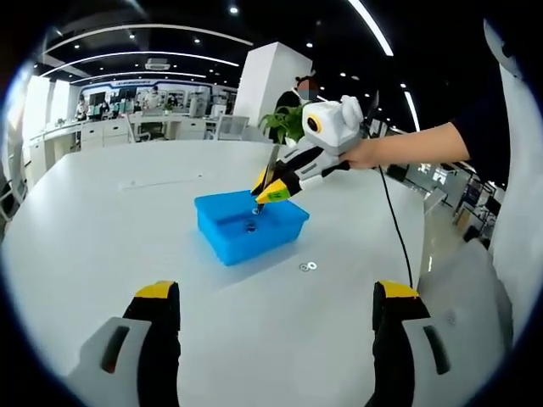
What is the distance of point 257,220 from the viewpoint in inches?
13.74

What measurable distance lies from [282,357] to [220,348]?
0.063 meters

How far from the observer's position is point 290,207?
13.26 inches

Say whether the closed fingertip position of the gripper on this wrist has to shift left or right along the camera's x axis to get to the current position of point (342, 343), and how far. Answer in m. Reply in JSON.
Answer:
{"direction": "right", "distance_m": 0.076}

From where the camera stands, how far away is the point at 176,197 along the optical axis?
0.354 metres

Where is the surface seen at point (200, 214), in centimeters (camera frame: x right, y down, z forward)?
(-11.3, 1.6, 25.5)

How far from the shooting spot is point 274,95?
293.7cm

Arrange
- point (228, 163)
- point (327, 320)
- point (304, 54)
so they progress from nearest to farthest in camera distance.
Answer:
1. point (327, 320)
2. point (228, 163)
3. point (304, 54)

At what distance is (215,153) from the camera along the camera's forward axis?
2.484 ft

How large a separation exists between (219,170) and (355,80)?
452.9 cm

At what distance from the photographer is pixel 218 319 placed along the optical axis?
0.158 metres

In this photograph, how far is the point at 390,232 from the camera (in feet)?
1.441

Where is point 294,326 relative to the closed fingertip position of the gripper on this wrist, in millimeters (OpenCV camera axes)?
(19, 82, 54)

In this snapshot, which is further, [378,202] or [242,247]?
[378,202]

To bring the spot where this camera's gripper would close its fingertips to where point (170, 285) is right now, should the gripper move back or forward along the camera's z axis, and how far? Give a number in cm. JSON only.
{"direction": "back", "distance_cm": 2.8}

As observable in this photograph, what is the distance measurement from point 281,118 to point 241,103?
10.511ft

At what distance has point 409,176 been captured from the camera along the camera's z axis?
4549 mm

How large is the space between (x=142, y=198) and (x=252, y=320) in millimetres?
332

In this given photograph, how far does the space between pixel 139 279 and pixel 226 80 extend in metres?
6.184

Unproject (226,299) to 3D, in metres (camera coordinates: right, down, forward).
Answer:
(-0.058, 0.113, 0.185)

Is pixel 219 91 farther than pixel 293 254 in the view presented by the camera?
Yes

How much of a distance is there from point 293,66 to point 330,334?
3.936 metres

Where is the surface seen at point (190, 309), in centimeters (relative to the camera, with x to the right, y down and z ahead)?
(-9.4, 11.8, 15.7)

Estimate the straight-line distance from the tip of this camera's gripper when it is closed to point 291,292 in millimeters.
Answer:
119

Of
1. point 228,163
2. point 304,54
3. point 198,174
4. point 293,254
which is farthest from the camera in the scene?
point 304,54

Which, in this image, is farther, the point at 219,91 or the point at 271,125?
the point at 219,91

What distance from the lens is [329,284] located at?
0.240 meters
